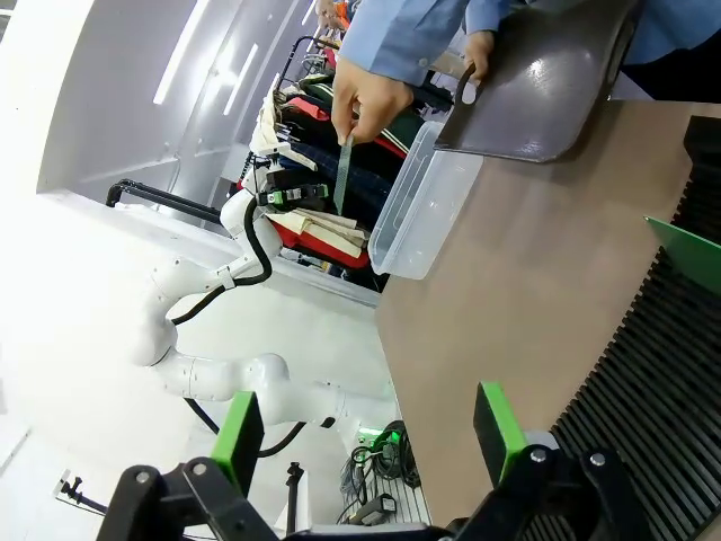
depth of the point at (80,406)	216.4cm
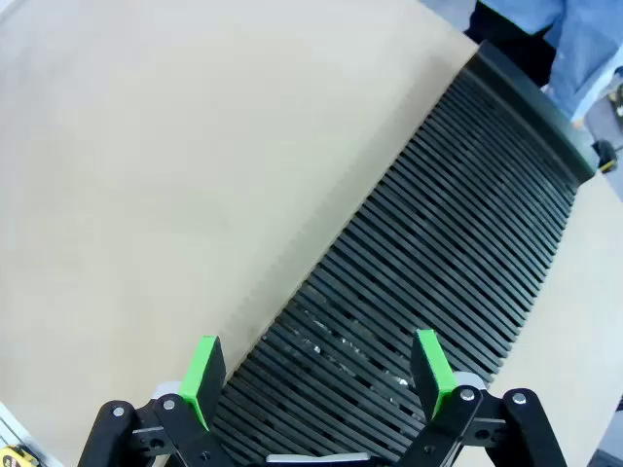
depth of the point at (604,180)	32.7cm
